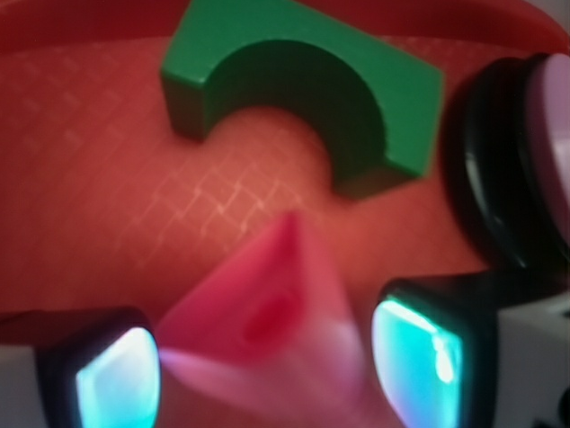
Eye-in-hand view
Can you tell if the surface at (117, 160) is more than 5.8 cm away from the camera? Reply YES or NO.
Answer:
YES
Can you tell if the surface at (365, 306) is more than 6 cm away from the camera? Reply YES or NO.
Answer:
YES
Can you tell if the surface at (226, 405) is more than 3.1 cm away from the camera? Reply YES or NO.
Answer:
YES
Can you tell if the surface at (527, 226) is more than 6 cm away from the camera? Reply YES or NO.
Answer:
YES
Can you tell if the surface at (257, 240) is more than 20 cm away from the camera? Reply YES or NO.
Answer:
NO
